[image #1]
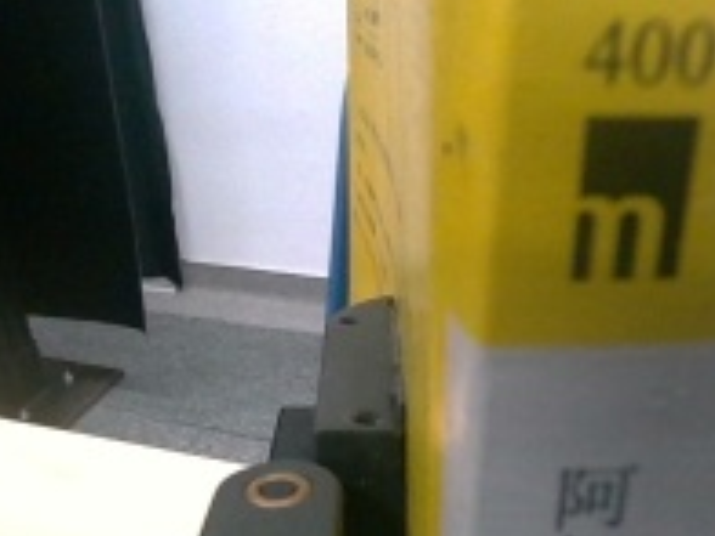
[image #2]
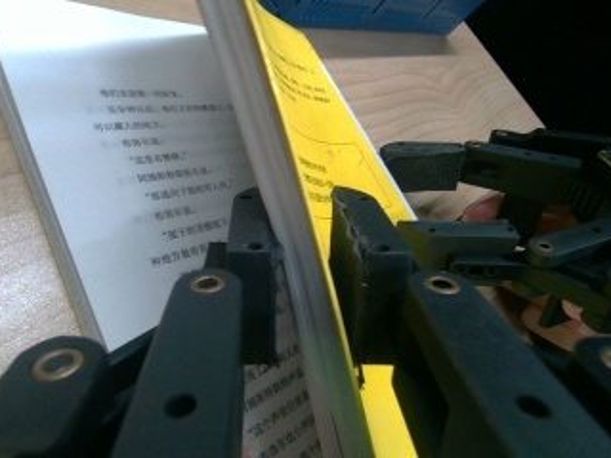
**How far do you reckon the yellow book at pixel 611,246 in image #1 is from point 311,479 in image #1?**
Estimated: 0.045 m.

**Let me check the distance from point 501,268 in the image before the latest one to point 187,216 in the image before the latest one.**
I get 2.048 m.

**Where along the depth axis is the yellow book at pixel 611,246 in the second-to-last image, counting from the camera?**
Around 0.039 m.

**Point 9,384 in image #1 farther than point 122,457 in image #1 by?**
About 1.171 m further away.

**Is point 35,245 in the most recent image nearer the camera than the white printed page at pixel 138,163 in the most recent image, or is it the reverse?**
Closer: point 35,245 in the most recent image

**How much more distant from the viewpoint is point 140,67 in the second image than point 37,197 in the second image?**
Depth difference is 0.045 m.

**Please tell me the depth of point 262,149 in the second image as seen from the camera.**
Depth: 0.093 m.

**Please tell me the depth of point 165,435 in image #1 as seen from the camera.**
That's 1.580 m.

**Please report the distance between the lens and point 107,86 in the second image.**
I'd estimate 0.143 m.

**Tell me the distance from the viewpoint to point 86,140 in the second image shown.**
Around 0.128 m.

